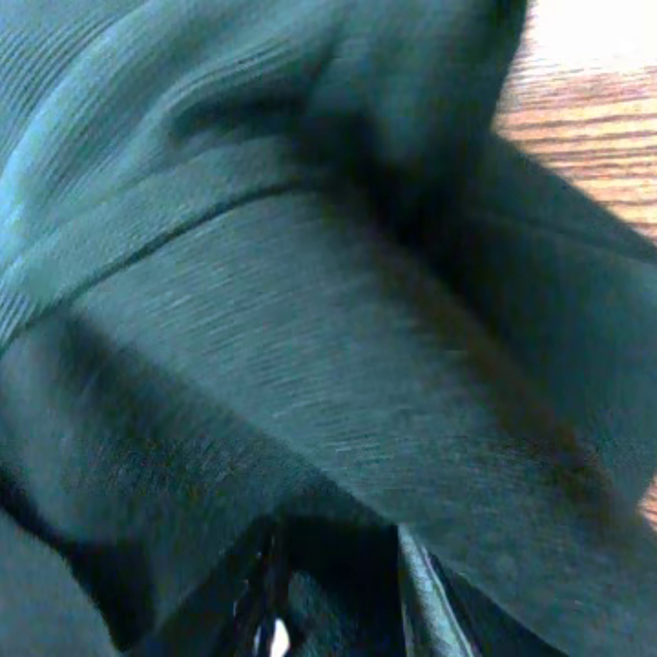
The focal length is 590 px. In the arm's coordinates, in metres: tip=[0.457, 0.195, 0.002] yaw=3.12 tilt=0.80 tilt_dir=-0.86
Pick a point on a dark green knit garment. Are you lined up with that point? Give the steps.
Dark green knit garment: at (291, 316)
Going straight down, the gripper lands at: (348, 542)
Offset right in the image ≈ -0.004 m
Offset up in the image ≈ 0.036 m
Image right, in the arm's axes = (cos(yaw), sin(yaw)) = (cos(3.12), sin(3.12)) = (-1.000, 0.022)
Image up, in the arm's axes = (-sin(yaw), cos(yaw)) = (-0.022, -1.000)
Move = offset right × image right + offset up × image up = -0.004 × (-1.000, 0.022) + 0.036 × (-0.022, -1.000) = (0.003, -0.036) m
Goal = tip + move = (0.457, 0.195) + (0.003, -0.036) = (0.460, 0.159) m
Length of the move = √(0.003² + (-0.036)²) = 0.036 m
Lined up (within 0.02 m)? 0.036 ≥ 0.02, so no
